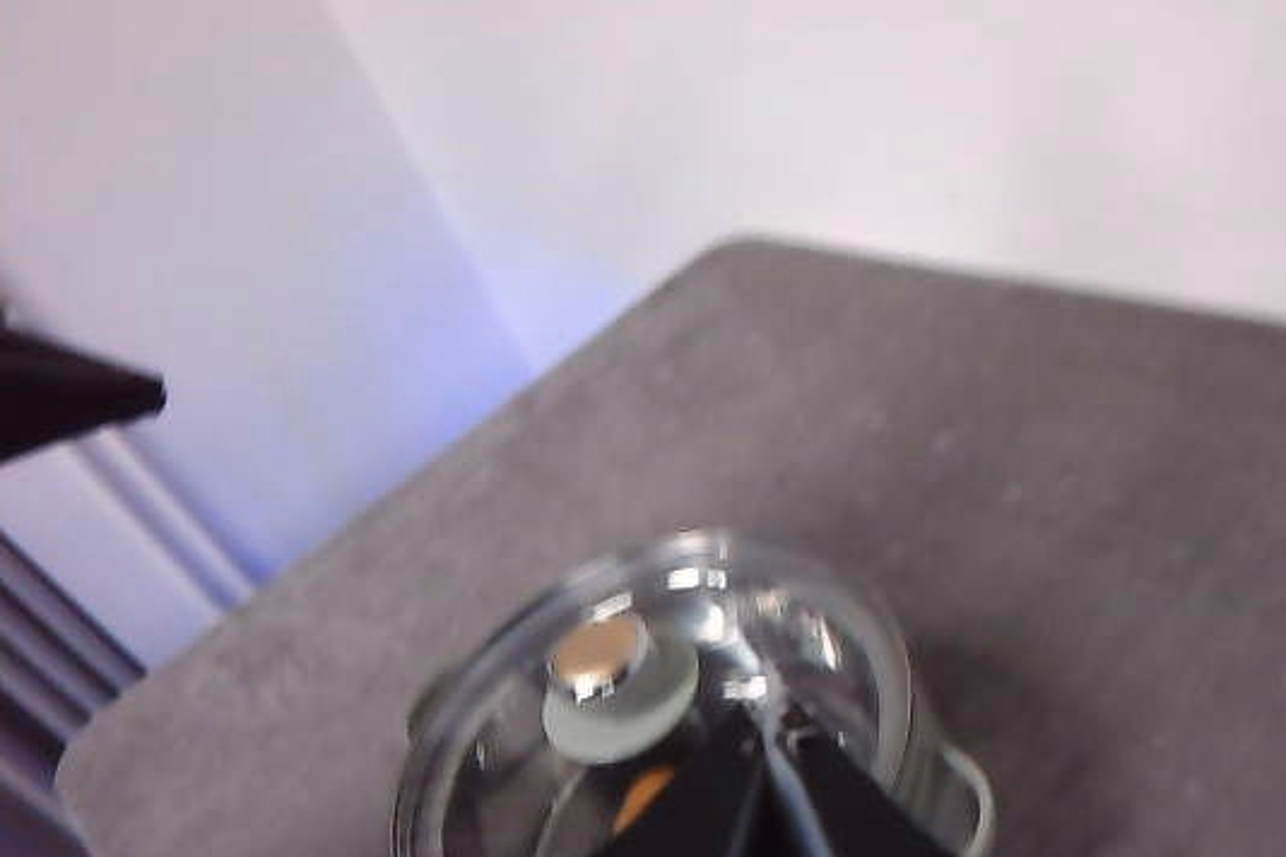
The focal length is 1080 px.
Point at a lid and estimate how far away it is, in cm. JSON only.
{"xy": [567, 723], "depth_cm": 44.5}
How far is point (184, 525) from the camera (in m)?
1.41
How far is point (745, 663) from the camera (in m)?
0.56
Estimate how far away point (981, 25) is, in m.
0.77
